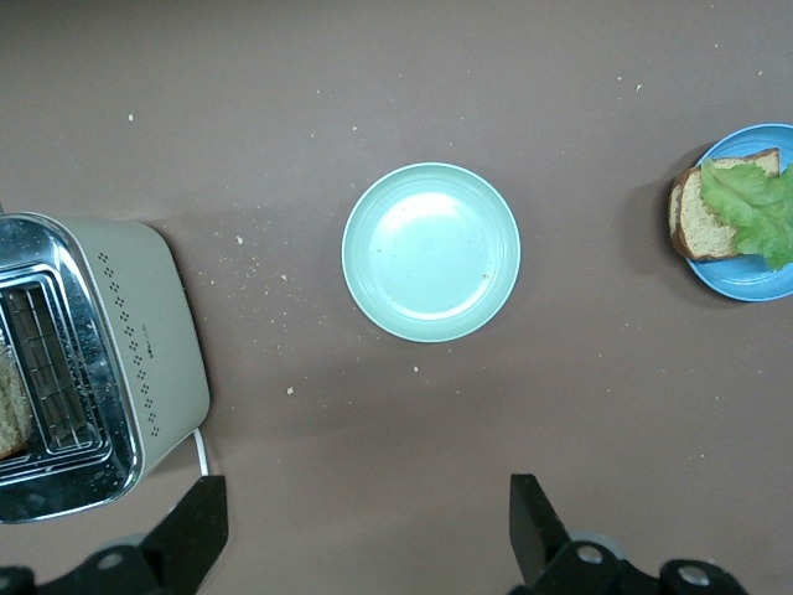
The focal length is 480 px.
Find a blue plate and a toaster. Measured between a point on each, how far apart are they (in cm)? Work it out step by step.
Blue plate: pixel (430, 244), depth ≈ 55.3 cm
Toaster: pixel (103, 350), depth ≈ 38.2 cm
Difference in the image plane ≈ 29.2 cm
Depth difference = 55.3 - 38.2 = 17.1 cm
Straight-line distance = sqrt(difference in the image plane^2 + depth difference^2) = sqrt(29.2^2 + 17.1^2) = 33.8 cm
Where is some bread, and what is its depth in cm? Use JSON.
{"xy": [700, 238], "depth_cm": 52.2}
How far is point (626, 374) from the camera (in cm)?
58.5
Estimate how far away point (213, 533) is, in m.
0.140
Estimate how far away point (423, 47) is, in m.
0.532
